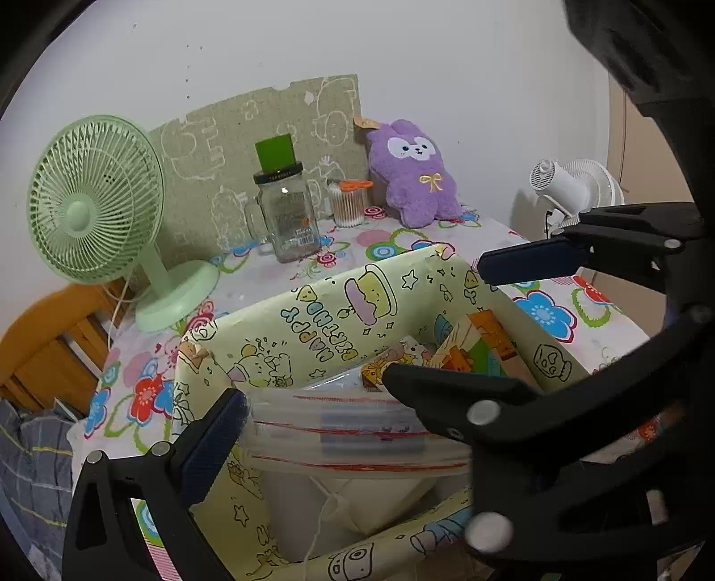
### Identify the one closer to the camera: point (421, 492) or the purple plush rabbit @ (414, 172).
point (421, 492)

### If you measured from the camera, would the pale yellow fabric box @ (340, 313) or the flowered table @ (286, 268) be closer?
pale yellow fabric box

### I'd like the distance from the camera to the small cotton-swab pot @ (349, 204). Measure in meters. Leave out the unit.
0.441

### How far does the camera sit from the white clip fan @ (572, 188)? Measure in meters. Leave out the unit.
0.471

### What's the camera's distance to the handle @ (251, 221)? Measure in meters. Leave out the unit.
0.470

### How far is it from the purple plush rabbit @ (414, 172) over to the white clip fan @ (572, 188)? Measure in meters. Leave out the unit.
0.442

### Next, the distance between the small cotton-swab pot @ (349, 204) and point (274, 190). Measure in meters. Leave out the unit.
0.146

